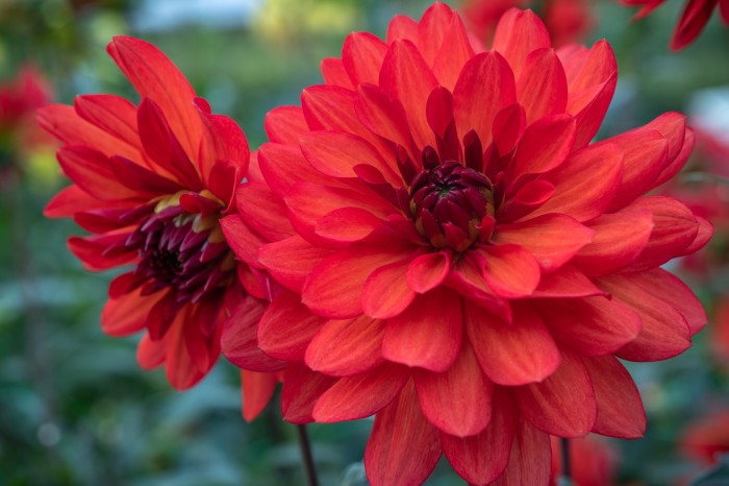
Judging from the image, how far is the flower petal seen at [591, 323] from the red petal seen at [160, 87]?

5.1 inches

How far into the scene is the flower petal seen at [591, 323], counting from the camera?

10.7 inches

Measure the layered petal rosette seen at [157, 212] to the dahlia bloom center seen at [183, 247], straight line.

0.7 inches

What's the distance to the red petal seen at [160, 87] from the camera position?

12.2 inches

